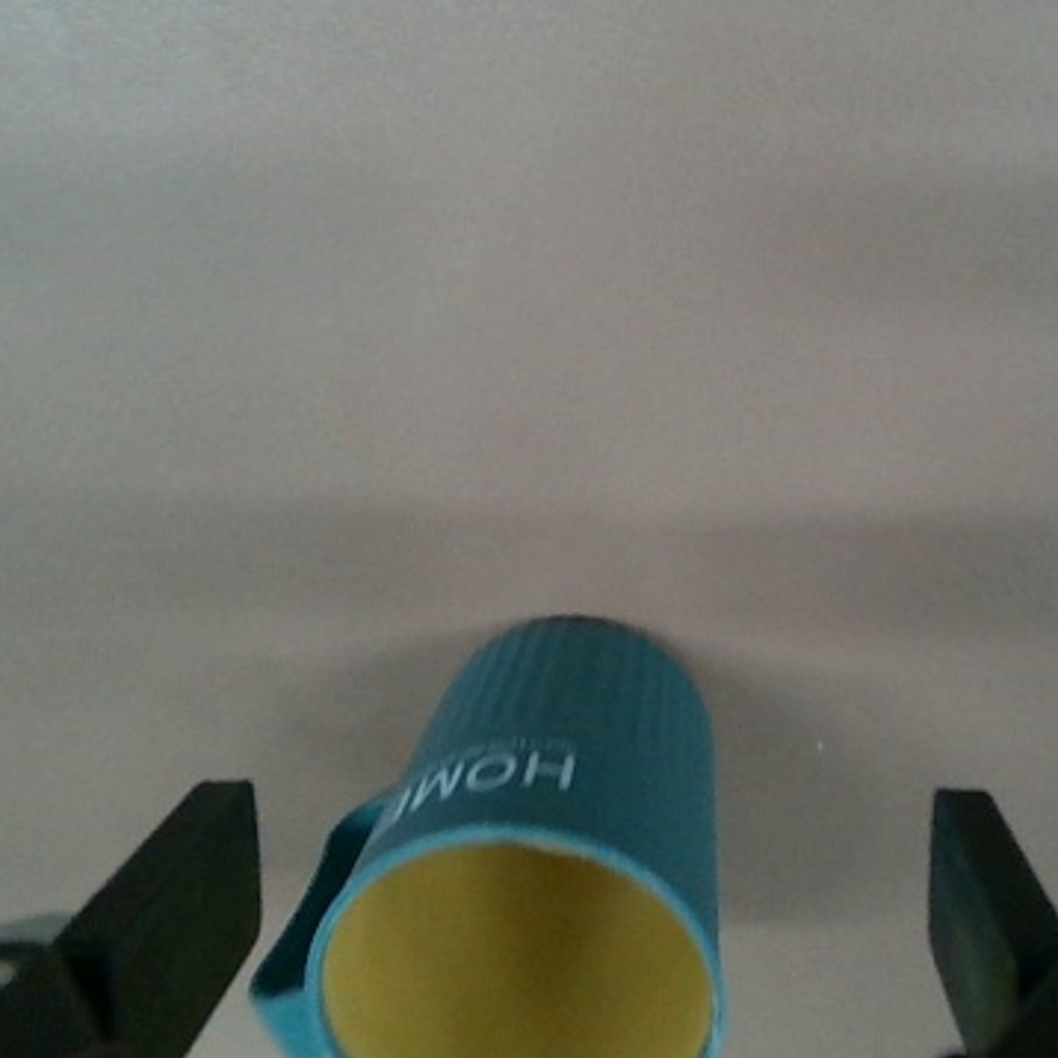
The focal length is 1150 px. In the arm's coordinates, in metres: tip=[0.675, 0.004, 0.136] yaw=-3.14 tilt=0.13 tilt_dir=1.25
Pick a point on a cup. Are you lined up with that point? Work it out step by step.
Cup: pixel (500, 938)
Spot straight below the gripper: (656, 499)
Gap right in the image ≈ -0.040 m
Gap up in the image ≈ -0.108 m
Image right, in the arm's axes = (cos(yaw), sin(yaw)) = (cos(-3.14), sin(-3.14)) = (-1.000, -0.002)
Image up, in the arm's axes = (-sin(yaw), cos(yaw)) = (0.002, -1.000)
Move = gap right * image right + gap up * image up = -0.040 * (-1.000, -0.002) + (-0.108) * (0.002, -1.000) = (0.040, 0.108) m
New position = tip + move = (0.675, 0.004) + (0.040, 0.108) = (0.715, 0.112) m
Length of the move = sqrt(0.040^2 + 0.108^2) = 0.115 m
Lined up (within 0.02 m)? 0.115 >= 0.02, so no
